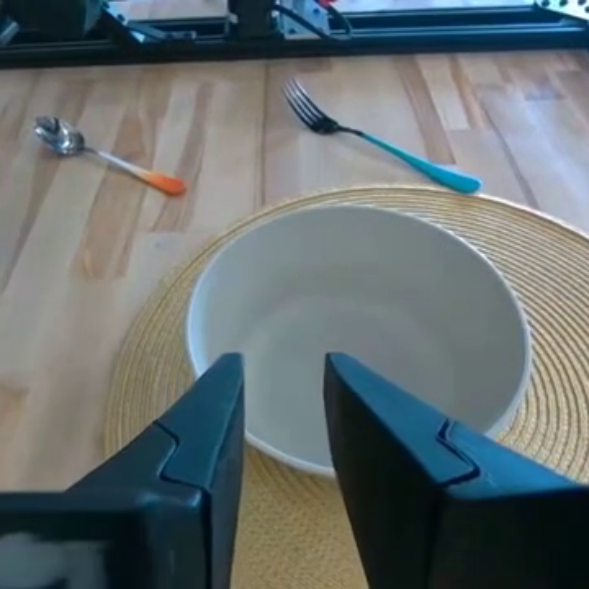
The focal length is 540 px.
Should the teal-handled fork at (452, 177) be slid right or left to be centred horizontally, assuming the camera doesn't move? Left.
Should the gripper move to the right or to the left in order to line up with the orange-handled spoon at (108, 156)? Left.
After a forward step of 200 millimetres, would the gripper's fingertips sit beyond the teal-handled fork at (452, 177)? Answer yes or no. No.
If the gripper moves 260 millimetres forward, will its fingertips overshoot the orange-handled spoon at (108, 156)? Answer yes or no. No.
